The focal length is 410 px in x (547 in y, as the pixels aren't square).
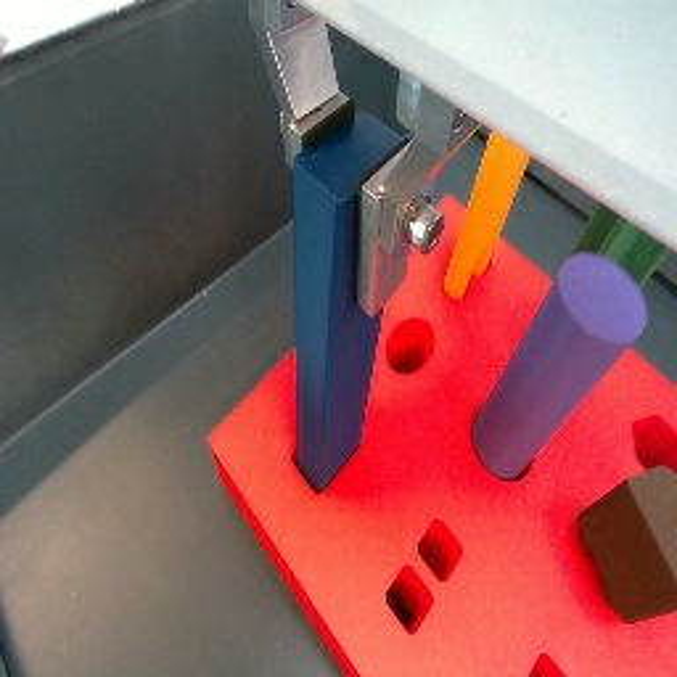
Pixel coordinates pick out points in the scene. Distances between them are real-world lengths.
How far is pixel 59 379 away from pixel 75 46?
0.157 meters

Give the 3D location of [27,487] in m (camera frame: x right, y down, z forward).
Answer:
(-0.190, 0.070, 0.257)

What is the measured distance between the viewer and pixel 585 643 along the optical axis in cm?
19.3

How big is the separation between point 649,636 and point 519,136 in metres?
0.219

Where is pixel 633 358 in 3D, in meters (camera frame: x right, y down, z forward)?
(0.197, 0.010, 0.266)

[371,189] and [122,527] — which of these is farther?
[122,527]

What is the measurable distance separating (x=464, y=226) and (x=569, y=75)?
0.190 m

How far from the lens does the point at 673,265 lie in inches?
14.03

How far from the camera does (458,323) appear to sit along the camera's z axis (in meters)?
0.270

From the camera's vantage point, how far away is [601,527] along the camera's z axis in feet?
0.643

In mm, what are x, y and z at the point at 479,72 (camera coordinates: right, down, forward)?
(25, -34, 70)

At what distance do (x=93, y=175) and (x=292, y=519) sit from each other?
0.196 metres

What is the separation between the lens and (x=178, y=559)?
0.244m

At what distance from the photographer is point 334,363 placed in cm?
15.5

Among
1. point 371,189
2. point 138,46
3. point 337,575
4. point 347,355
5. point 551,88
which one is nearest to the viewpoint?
point 551,88

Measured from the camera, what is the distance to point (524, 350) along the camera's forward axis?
0.598 feet

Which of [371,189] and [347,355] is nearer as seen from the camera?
[371,189]

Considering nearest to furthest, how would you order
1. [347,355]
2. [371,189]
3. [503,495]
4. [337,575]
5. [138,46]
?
[371,189]
[347,355]
[337,575]
[503,495]
[138,46]

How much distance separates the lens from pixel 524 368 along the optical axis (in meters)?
0.182

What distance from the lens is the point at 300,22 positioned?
11.2 centimetres

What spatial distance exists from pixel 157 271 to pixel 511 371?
24.2 cm

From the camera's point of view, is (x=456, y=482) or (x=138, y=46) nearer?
(x=456, y=482)

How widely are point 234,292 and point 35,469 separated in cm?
16.0
